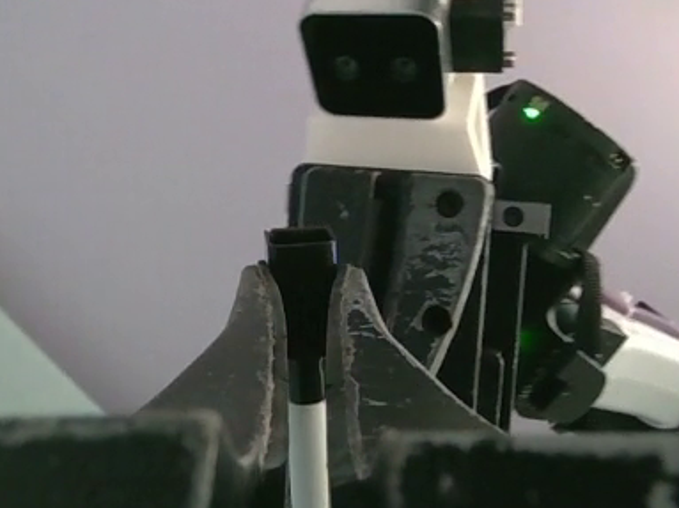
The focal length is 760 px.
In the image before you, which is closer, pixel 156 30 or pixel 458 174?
pixel 458 174

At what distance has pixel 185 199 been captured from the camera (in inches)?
33.08

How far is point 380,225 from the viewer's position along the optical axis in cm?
21.1

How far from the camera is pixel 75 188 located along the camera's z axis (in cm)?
85.2

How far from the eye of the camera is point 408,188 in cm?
20.8

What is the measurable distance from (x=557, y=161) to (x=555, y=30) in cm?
56.8

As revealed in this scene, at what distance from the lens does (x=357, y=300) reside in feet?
0.40

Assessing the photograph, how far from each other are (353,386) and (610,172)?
222mm

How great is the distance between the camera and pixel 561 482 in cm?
3.4

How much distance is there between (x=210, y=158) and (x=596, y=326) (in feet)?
1.88

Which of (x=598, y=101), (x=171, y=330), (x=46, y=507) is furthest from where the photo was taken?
(x=171, y=330)

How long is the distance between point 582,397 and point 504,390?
0.12m

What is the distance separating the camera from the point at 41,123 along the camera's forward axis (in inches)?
33.55

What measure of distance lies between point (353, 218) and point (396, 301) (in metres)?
0.03

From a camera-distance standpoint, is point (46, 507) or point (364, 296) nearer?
point (46, 507)

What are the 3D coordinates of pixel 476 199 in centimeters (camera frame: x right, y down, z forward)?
(3.6, -1.5, 20.4)

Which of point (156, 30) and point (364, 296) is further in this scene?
point (156, 30)

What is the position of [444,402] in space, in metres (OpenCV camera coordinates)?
(0.011, 0.016, 0.086)

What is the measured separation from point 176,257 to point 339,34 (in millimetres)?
662

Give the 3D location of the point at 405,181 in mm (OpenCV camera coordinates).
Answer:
(18, -20, 208)

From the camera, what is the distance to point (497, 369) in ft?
0.74

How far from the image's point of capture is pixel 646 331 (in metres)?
0.45

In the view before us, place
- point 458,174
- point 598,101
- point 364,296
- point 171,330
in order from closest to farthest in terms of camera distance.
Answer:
1. point 364,296
2. point 458,174
3. point 598,101
4. point 171,330
